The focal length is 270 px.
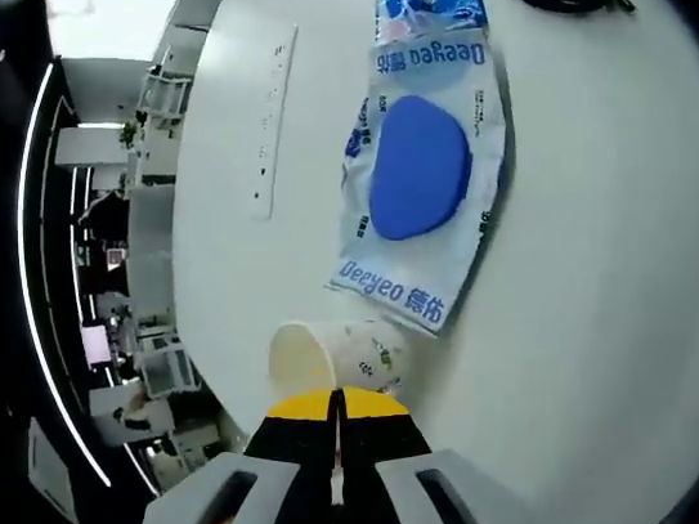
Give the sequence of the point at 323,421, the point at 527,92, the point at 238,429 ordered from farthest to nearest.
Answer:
the point at 238,429
the point at 527,92
the point at 323,421

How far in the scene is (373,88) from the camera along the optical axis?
19.0 cm

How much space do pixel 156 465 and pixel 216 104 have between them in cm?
448.7

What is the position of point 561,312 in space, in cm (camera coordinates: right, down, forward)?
(13.0, 2.9, 12.6)

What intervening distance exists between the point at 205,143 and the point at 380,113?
0.48m

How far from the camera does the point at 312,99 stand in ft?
0.86

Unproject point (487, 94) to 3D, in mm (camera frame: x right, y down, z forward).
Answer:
(89, -106, 133)

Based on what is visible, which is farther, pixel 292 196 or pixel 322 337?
pixel 292 196

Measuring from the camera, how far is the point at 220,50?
0.48m

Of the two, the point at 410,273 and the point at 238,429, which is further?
the point at 238,429

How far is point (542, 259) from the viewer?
135 millimetres

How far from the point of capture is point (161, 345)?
6.733 ft

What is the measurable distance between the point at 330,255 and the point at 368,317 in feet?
0.23

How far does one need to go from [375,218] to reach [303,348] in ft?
0.35

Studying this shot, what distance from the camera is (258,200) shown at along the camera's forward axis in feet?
1.12

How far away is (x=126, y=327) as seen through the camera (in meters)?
2.42

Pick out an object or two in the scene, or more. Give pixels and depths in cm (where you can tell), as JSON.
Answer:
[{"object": "Deeyeo wipes pack", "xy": [422, 170], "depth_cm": 17.4}, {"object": "white paper cup", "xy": [355, 353], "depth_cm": 14.4}, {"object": "white table", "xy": [613, 285]}, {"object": "white power strip", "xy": [276, 117], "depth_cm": 30.8}]

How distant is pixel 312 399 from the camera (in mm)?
92
